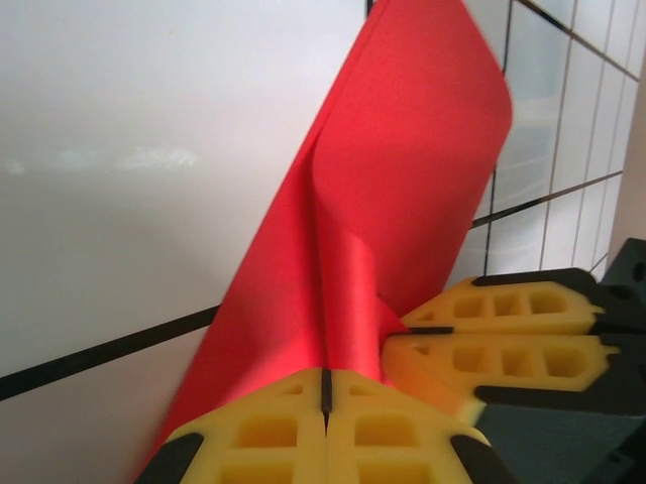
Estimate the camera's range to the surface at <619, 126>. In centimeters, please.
40.6 cm
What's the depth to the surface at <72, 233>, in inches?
2.6 in
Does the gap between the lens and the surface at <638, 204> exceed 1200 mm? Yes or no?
no
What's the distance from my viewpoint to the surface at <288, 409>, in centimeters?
7.2 cm
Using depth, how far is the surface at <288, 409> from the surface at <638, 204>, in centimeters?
61.1 cm
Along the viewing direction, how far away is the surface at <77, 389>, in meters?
0.072 m
